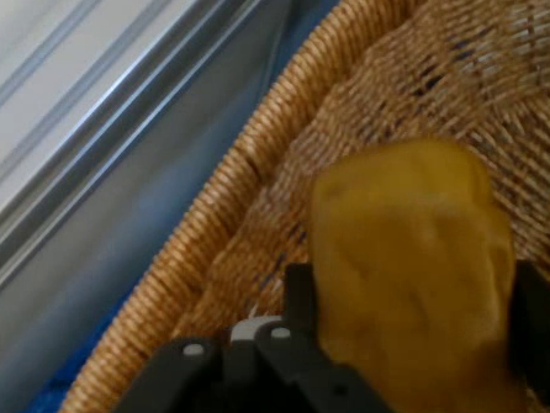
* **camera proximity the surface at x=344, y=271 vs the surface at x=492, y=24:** the surface at x=344, y=271
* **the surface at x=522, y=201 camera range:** 279 mm
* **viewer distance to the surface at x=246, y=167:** 236 mm
